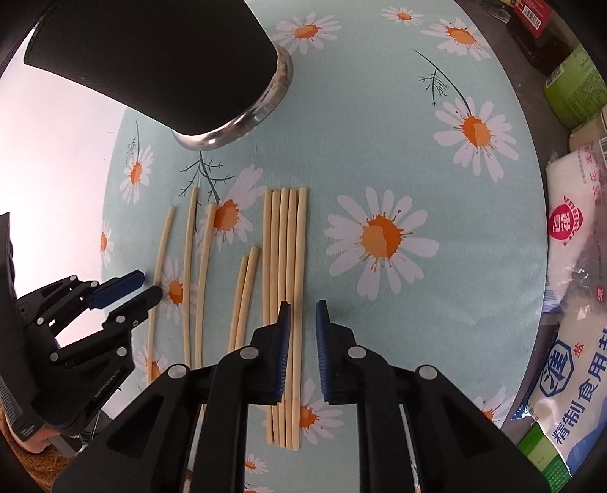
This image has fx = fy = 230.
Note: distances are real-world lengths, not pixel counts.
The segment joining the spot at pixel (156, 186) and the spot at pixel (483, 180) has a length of 25 cm.
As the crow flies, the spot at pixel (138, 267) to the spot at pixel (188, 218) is 8 cm.
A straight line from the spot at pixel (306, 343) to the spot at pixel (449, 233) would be 11 cm long.
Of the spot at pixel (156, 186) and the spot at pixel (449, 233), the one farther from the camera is the spot at pixel (156, 186).
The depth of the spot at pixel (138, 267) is 18 cm.
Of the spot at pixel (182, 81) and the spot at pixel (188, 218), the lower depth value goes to the spot at pixel (182, 81).
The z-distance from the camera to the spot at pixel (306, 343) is 14 cm.
